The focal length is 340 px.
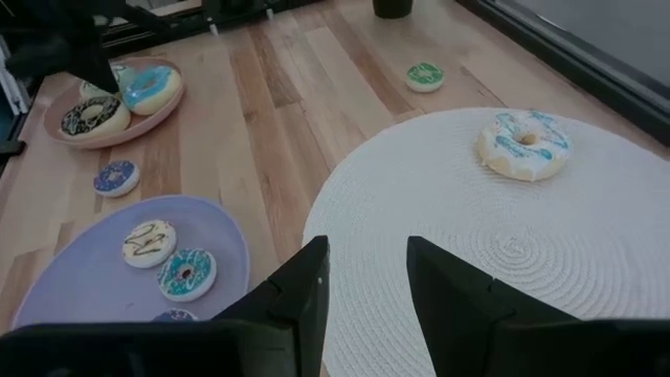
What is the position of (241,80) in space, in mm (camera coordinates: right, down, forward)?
(-143, -163, 510)

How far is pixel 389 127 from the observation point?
40.4cm

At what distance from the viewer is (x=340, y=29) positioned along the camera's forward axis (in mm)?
575

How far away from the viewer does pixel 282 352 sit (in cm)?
5.1

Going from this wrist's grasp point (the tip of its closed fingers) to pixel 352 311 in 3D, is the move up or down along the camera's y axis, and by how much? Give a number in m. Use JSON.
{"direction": "down", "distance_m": 0.079}

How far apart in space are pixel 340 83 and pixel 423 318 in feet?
1.398

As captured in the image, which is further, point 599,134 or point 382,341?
point 599,134

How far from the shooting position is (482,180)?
339 mm

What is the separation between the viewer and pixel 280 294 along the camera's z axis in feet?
0.224

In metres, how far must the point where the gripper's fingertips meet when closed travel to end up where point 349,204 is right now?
0.231

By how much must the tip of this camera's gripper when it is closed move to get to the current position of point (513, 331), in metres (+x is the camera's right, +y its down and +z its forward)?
(0.018, 0.004, -0.055)

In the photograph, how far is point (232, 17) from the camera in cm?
61.6

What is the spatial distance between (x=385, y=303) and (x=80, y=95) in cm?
50.9

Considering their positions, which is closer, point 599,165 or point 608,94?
point 599,165

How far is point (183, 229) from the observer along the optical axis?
1.100 ft

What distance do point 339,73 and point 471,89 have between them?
181 millimetres

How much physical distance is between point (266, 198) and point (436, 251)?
0.934 feet

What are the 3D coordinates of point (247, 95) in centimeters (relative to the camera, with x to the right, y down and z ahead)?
(-12.6, -13.2, 48.2)

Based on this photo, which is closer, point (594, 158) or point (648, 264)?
point (648, 264)

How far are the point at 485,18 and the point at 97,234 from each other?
0.605 meters

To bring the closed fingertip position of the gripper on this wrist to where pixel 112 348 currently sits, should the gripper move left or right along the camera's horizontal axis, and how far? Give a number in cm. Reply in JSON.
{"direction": "left", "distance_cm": 3.4}

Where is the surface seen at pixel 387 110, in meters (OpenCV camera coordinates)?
(0.064, -0.098, 0.426)

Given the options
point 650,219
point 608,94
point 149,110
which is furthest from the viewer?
point 149,110

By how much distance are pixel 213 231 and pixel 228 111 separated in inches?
7.91

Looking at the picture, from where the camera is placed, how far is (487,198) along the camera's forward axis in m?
0.326

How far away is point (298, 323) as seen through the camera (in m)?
0.061

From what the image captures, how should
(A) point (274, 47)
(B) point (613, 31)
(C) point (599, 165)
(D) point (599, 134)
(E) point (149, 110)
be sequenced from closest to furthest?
(C) point (599, 165), (D) point (599, 134), (E) point (149, 110), (A) point (274, 47), (B) point (613, 31)
